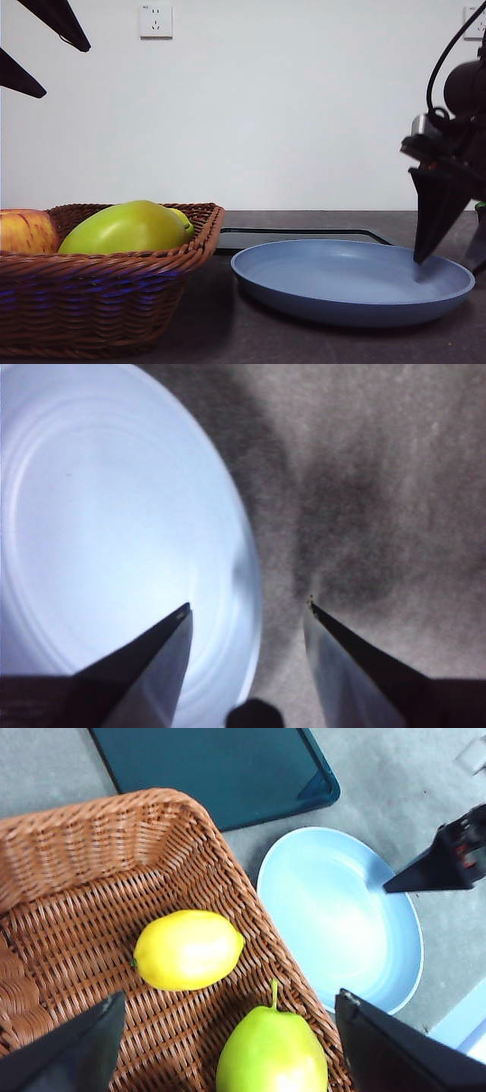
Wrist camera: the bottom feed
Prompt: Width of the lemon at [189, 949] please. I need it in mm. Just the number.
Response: 77

